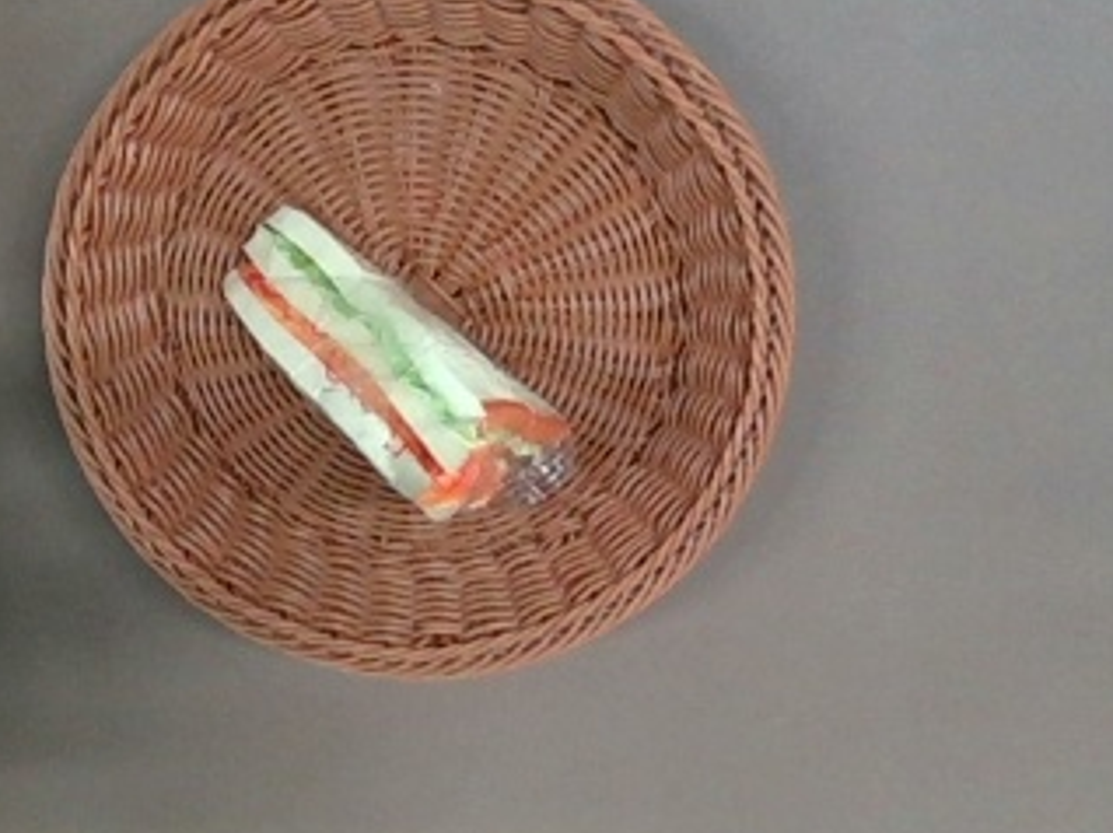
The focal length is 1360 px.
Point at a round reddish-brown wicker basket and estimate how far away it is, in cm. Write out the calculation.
Position in the image: (656, 117)
Endpoints: (43, 306), (792, 306)
Apparent span = 792 - 43 = 749 px
Physical span ≈ 29.2 cm
Depth = focal length · physical span / apparent span = 1360 · 29.2 / 749 = 53.0 cm
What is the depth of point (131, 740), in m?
0.651
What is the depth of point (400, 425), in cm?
48.2
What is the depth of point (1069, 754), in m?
0.627
